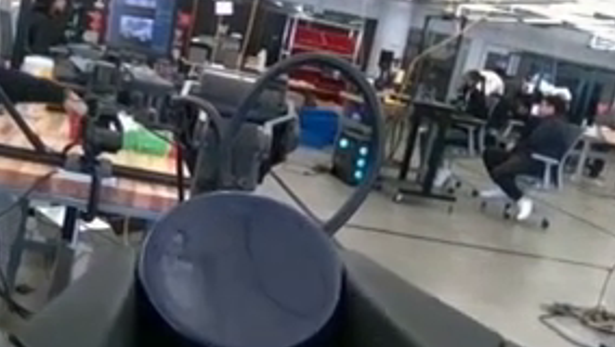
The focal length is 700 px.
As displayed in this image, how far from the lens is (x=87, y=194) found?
69.16 inches

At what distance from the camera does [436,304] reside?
90 mm

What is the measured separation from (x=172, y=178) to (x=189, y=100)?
1.473m

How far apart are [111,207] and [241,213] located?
1.745 meters

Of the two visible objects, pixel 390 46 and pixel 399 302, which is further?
pixel 390 46

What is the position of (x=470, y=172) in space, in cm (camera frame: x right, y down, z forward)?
(136.8, -1.4, 645.6)

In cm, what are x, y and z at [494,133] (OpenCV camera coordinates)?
(150.3, -33.6, 620.1)

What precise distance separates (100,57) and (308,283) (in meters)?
2.780

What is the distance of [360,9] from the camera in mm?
5782

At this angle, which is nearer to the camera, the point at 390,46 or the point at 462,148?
the point at 390,46

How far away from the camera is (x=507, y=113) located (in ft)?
20.146

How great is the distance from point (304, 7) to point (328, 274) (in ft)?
18.817

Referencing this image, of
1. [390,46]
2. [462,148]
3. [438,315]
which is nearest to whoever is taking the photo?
[438,315]

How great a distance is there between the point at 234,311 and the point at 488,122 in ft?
20.530

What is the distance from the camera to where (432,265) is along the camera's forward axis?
475.5 centimetres

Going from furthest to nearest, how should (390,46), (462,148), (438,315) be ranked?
(462,148)
(390,46)
(438,315)

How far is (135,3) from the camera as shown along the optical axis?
3.097m

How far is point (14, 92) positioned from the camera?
2.215 metres

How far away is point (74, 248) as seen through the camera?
295.5cm

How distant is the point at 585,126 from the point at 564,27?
81.6 cm

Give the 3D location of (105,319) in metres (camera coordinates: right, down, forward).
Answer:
(-0.023, 0.017, 0.077)

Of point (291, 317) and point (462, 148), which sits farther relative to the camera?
point (462, 148)

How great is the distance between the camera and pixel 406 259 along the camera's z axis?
479.0cm
